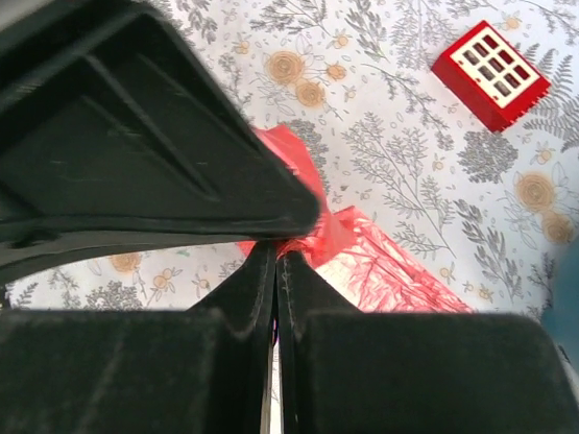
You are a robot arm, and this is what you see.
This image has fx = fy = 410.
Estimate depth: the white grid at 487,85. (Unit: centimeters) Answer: Roughly 40.4 cm from the viewpoint.
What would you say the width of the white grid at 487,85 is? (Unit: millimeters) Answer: Roughly 73 mm.
